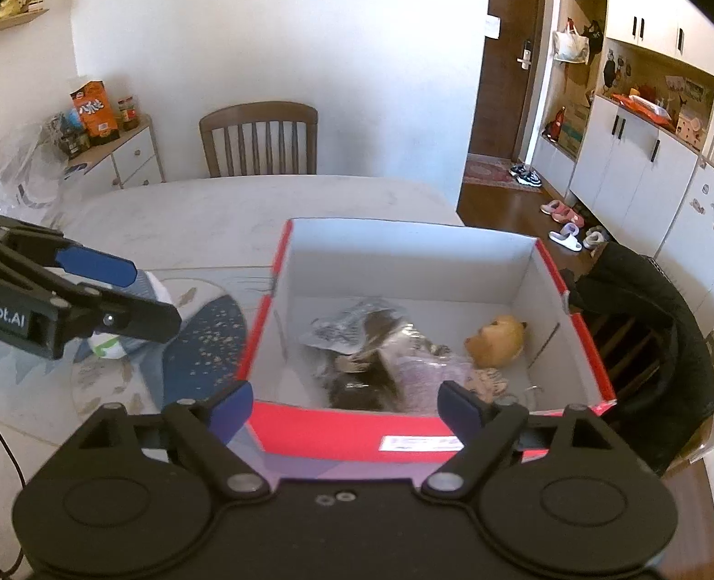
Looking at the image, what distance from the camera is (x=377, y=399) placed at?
297 mm

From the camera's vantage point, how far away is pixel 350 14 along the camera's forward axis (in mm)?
883

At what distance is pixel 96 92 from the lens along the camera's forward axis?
0.779 meters

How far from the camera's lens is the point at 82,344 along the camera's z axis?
33.8 centimetres

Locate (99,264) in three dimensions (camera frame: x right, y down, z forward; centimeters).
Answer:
(-16.2, -1.8, 17.0)

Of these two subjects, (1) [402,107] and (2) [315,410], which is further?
(1) [402,107]

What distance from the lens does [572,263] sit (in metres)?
1.761

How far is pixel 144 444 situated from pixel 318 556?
0.063m

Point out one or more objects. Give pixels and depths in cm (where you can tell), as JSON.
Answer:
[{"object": "blue speckled placemat", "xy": [203, 345], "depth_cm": 35.6}, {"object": "pink packet", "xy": [426, 372], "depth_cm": 27.0}, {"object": "black jacket", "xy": [650, 313]}, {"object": "yellow plush toy", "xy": [498, 340], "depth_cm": 31.5}, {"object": "wooden chair", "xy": [258, 137], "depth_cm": 119.3}]

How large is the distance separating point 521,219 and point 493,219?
0.777 ft

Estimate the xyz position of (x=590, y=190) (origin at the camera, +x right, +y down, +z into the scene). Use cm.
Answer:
(162.1, -71.3, 188.9)

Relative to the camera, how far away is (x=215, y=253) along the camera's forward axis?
1.563ft

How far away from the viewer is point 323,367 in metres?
0.328

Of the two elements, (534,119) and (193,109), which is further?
(534,119)

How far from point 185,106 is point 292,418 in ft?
4.393

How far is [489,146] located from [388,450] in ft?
10.306

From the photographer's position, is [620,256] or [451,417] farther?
[620,256]

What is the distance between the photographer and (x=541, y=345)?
0.319 m
